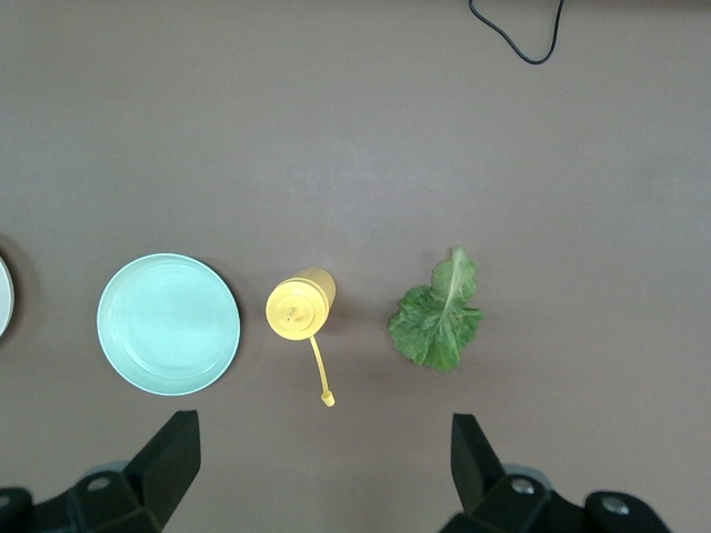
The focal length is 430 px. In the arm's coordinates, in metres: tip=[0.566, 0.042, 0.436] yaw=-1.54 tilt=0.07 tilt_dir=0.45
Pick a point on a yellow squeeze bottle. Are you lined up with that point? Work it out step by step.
Yellow squeeze bottle: pixel (301, 305)
Where the gripper would land: (356, 293)
Offset right in the picture ≈ -0.050 m
Offset up in the picture ≈ 0.009 m (as if seen from straight overhead; perspective puts the point's pixel below the landing spot)
Picture right, in the arm's axes = (cos(yaw), sin(yaw)) = (cos(-1.54), sin(-1.54)) = (0.031, -1.000)
Picture up, in the arm's axes = (-sin(yaw), cos(yaw)) = (1.000, 0.031)
Move = offset right × picture right + offset up × picture up = -0.050 × (0.031, -1.000) + 0.009 × (1.000, 0.031) = (0.007, 0.050) m
New position = tip + move = (0.566, 0.042) + (0.007, 0.050) = (0.573, 0.092) m
Length of the move = √(0.007² + 0.050²) = 0.050 m
Lined up (within 0.02 m)? 0.050 ≥ 0.02, so no
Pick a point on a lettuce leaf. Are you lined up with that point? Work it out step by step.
Lettuce leaf: pixel (439, 317)
Where the gripper would land: (356, 293)
Offset right in the picture ≈ 0.113 m
Offset up in the picture ≈ -0.030 m
Picture right, in the arm's axes = (cos(yaw), sin(yaw)) = (cos(-1.54), sin(-1.54)) = (0.031, -1.000)
Picture up, in the arm's axes = (-sin(yaw), cos(yaw)) = (1.000, 0.031)
Move = offset right × picture right + offset up × picture up = 0.113 × (0.031, -1.000) + (-0.030) × (1.000, 0.031) = (-0.026, -0.114) m
New position = tip + move = (0.566, 0.042) + (-0.026, -0.114) = (0.540, -0.072) m
Length of the move = √((-0.026)² + (-0.114)²) = 0.117 m
Lined up (within 0.02 m)? 0.117 ≥ 0.02, so no
